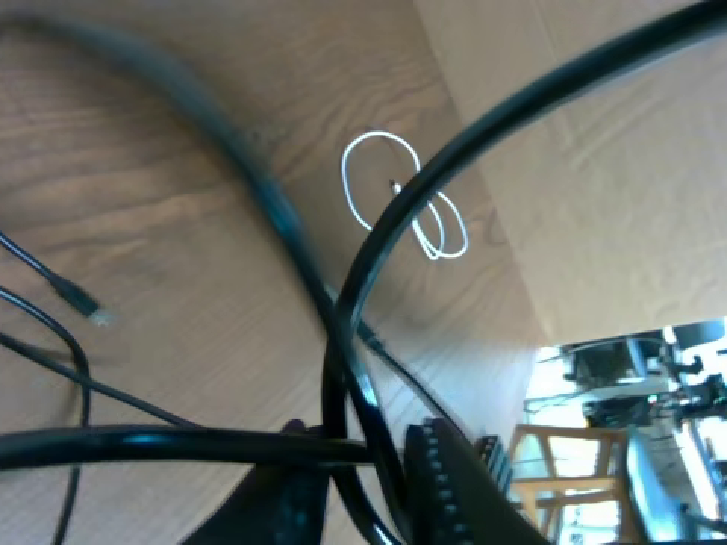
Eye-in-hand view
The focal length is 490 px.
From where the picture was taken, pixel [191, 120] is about 1.2 ft away.
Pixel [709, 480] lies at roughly 7.2 ft from the camera.
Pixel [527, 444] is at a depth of 7.4 ft.
